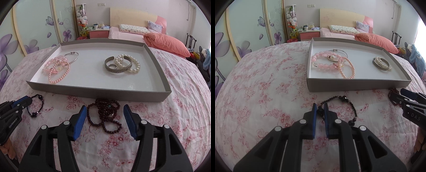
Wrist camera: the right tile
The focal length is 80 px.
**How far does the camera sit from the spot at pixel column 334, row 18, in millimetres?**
1423mm.

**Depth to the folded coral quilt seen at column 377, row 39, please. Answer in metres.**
0.808m.

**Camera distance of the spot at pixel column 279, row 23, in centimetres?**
118.2cm.

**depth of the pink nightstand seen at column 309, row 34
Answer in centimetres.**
153.1cm.

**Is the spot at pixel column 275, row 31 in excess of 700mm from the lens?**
Yes.

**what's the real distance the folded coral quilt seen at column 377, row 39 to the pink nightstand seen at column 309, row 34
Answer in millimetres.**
1370mm.

